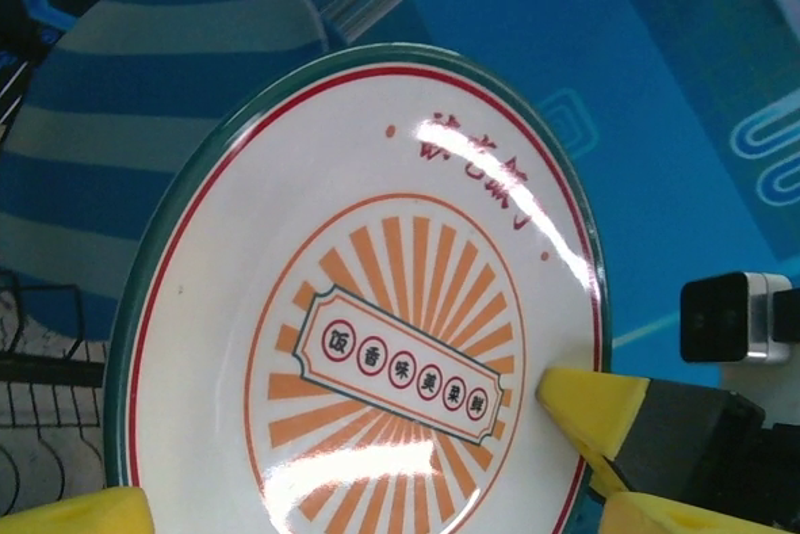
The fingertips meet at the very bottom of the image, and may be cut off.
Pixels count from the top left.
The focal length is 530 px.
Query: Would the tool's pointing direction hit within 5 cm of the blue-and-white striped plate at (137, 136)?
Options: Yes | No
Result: No
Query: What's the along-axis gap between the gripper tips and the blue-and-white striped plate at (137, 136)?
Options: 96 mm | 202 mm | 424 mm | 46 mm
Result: 202 mm
